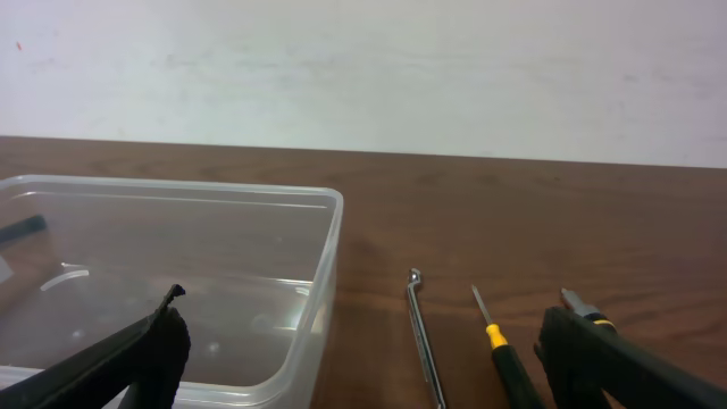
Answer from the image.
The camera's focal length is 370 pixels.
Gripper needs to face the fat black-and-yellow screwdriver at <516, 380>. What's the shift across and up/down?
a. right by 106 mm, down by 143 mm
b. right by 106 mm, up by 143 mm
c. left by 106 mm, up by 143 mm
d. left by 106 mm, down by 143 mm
a

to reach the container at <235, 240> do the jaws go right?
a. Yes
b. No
b

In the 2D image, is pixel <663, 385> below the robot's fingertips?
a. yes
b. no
a

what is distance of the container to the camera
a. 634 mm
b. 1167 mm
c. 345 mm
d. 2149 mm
c

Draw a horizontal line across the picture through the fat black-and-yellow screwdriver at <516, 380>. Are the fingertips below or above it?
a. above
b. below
a

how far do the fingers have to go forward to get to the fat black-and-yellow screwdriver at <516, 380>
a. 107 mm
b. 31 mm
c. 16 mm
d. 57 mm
a

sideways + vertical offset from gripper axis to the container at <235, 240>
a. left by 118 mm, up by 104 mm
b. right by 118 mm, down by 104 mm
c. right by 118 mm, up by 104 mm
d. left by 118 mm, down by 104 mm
d

